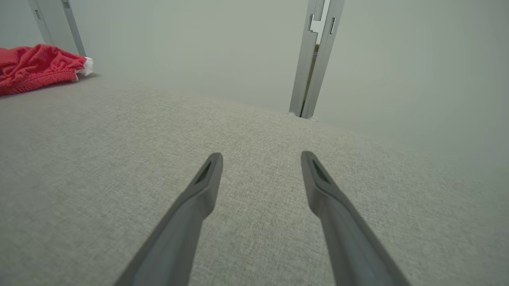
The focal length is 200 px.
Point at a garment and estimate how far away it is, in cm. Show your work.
Location: (37, 65)
Edge pixels: (43, 44), (47, 86)
Size in pixels = sqrt((47 - 43)**2 + (86 - 44)**2) = 42 px
True size ~ 7.0 cm
Depth = focal length * true size / size in pixels = 200 * 7.0 / 42 = 33.3 cm
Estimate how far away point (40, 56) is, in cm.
30.9
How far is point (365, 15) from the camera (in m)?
0.439
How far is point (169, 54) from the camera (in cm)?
70.4
